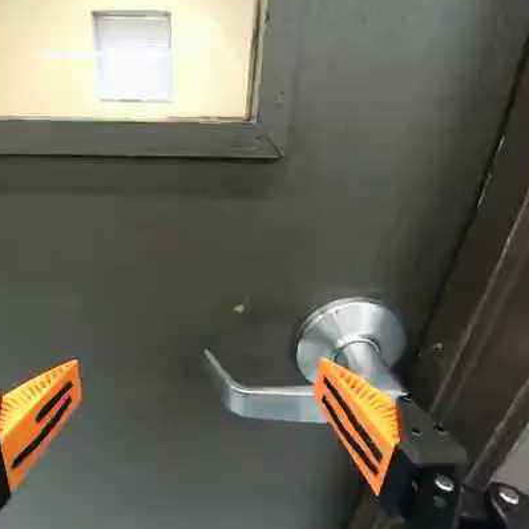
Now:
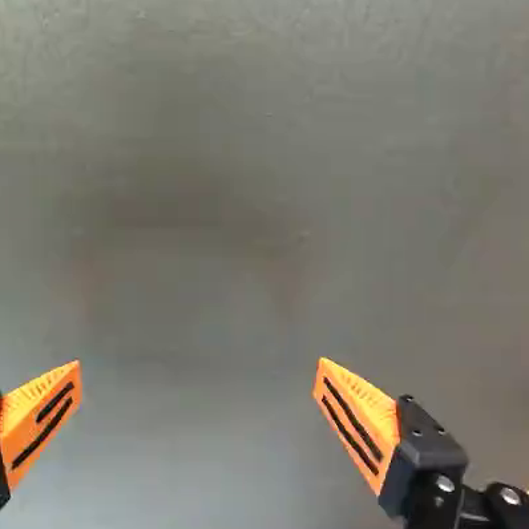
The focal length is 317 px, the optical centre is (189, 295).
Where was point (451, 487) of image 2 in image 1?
on the gripper
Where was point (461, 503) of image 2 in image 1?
on the gripper
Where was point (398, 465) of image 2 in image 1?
on the gripper
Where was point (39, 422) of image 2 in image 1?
on the gripper
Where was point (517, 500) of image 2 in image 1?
on the gripper
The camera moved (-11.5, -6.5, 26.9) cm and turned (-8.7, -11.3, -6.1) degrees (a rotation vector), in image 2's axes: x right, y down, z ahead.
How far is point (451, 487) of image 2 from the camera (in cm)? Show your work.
Match in image 1: it moves with the camera, so can't triangulate
Depth: about 10.2 cm
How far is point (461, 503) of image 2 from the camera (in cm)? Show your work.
Match in image 1: it moves with the camera, so can't triangulate
Depth: about 9.7 cm
